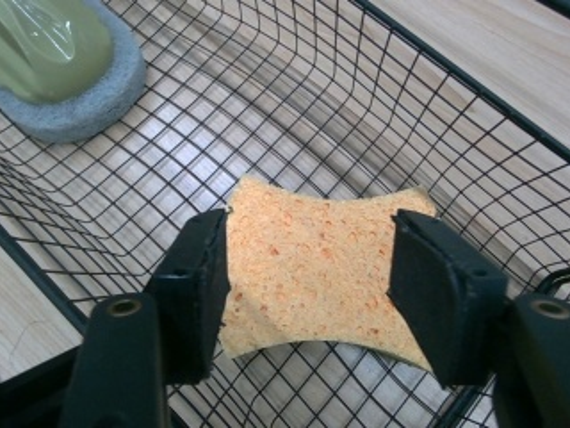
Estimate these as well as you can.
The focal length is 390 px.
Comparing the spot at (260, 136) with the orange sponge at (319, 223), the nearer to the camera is the orange sponge at (319, 223).
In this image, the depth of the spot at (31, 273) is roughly 11 cm.
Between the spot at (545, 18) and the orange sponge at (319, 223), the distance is 20 cm.
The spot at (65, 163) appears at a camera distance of 20 cm.
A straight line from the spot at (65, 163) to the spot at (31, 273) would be 12 cm long.
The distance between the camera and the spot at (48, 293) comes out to 11 cm.
